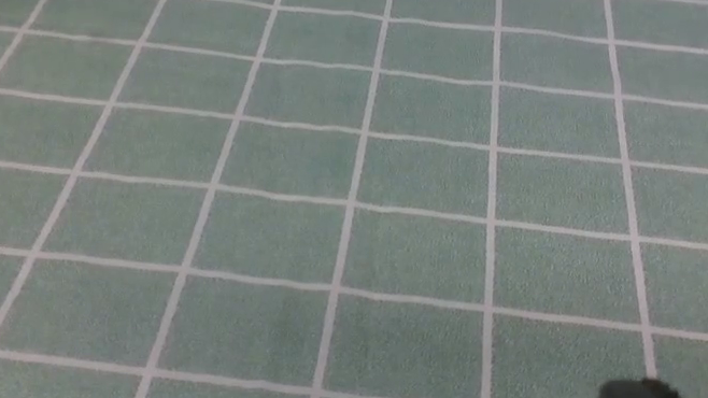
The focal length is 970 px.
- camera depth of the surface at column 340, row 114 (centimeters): 37
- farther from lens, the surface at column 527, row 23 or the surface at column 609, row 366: surface at column 527, row 23
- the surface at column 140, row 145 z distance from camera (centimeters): 35
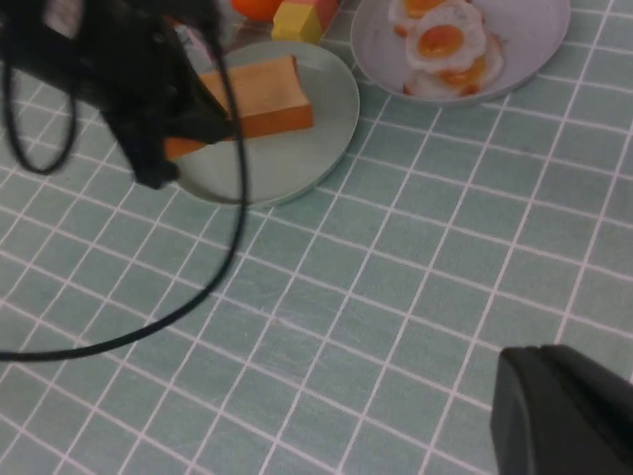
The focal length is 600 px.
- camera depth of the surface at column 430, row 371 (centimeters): 41
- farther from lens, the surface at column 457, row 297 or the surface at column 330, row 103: surface at column 330, row 103
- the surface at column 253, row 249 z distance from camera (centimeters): 49
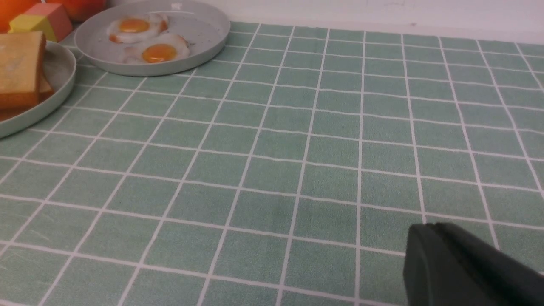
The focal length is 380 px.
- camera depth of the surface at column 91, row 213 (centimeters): 29
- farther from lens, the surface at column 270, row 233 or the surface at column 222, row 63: surface at column 222, row 63
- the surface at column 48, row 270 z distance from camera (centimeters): 26
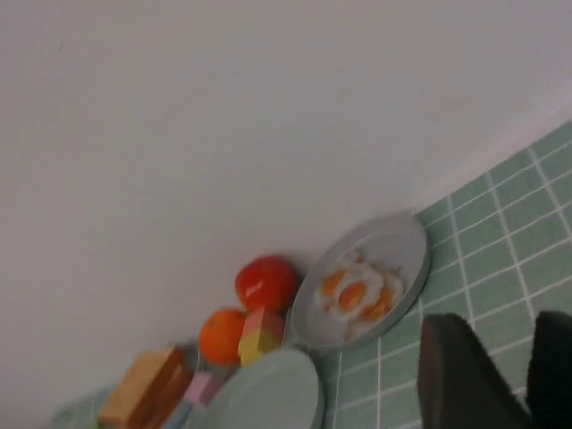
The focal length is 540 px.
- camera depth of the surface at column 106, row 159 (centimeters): 66
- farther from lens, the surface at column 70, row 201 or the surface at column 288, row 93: surface at column 70, row 201
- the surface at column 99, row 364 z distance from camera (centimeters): 92
